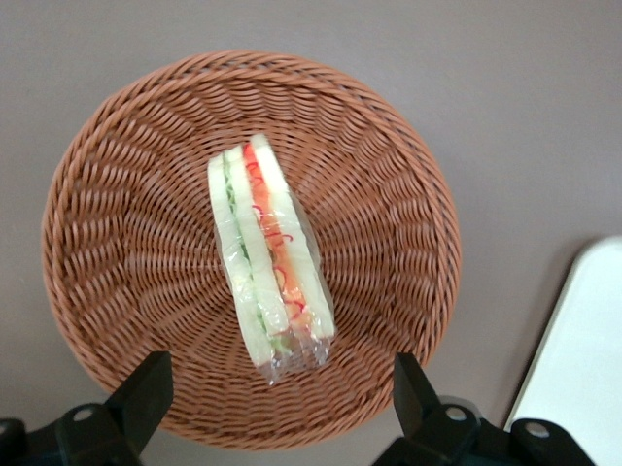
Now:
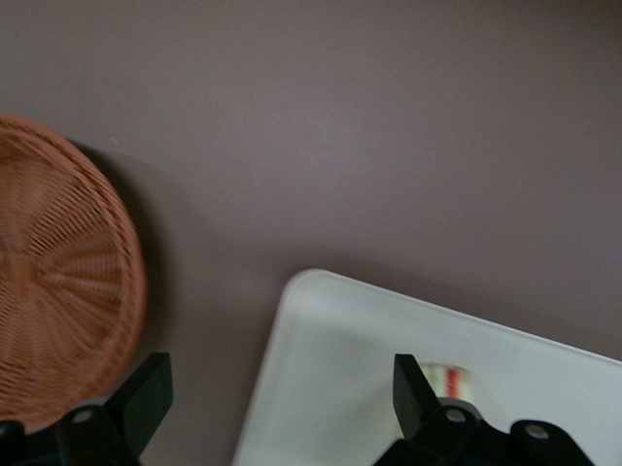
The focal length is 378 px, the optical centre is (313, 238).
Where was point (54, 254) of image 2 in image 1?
hidden
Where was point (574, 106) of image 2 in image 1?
out of view
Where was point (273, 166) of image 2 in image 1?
[568, 120]
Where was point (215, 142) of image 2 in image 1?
[500, 91]
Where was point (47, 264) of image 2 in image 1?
hidden
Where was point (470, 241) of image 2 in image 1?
out of view
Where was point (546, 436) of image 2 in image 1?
on the gripper
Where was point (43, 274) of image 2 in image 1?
hidden
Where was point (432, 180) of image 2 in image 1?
out of view
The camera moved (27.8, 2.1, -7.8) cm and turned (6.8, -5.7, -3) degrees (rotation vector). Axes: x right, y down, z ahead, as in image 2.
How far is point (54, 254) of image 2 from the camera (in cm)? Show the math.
Same point in image 1: hidden, so can't triangulate
Depth by eye ~ 37.6 cm
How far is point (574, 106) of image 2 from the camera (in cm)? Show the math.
Same point in image 1: out of view, so can't triangulate
Depth by eye ~ 34.2 cm
